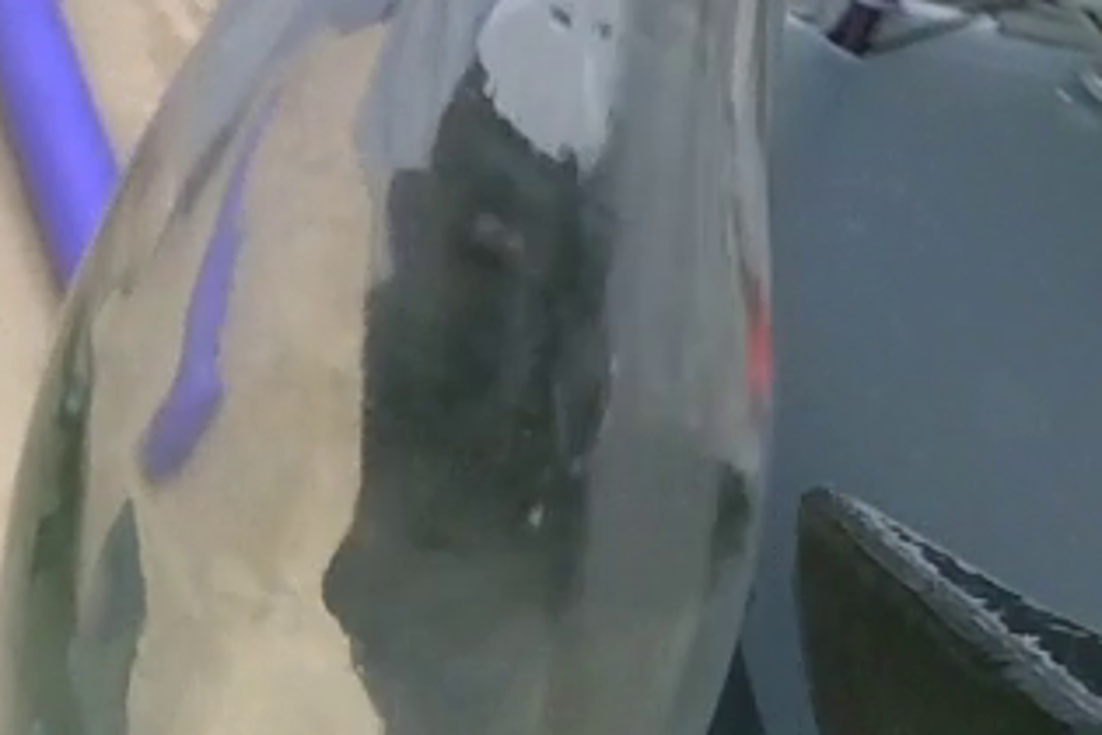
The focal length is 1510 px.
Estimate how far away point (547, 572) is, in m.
0.124
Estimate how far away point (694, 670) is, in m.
0.139
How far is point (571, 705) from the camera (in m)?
0.133
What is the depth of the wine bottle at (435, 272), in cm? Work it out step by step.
True size ≈ 5.8 cm
Endpoints: (94, 250), (764, 294)
Size in the image = √((764 - 94)² + (294 - 250)²) = 671 px
Distance = focal length · true size / size in the image = 1510 · 5.8 / 671 = 13.1 cm
